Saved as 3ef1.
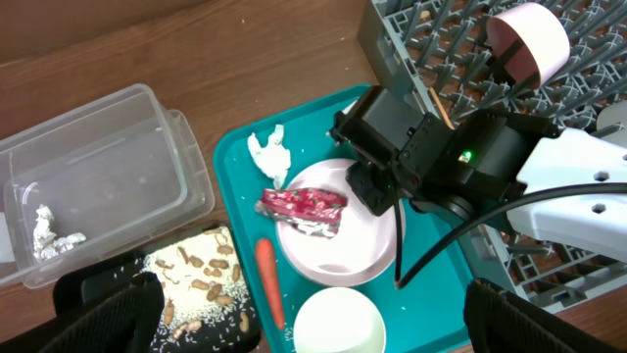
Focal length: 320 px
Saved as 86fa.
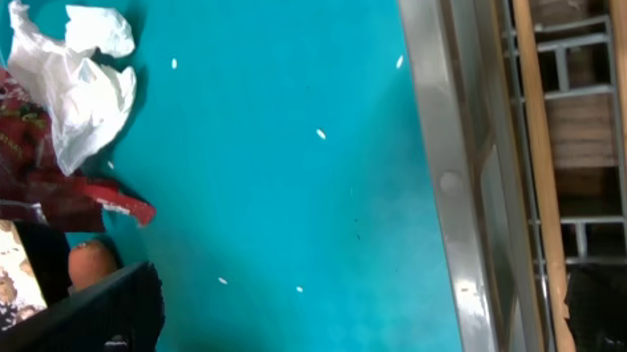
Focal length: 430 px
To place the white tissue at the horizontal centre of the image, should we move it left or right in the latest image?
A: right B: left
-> A: right
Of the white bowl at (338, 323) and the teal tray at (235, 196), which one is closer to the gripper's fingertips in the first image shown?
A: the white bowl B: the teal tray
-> A: the white bowl
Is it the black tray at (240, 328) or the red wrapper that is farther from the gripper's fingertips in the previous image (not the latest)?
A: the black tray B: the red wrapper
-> A: the black tray
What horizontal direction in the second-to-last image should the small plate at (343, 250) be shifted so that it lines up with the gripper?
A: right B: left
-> B: left
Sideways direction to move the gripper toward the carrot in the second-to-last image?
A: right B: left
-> B: left
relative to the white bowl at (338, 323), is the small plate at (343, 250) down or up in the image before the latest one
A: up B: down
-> A: up
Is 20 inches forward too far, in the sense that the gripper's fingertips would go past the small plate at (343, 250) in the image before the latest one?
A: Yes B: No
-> A: Yes
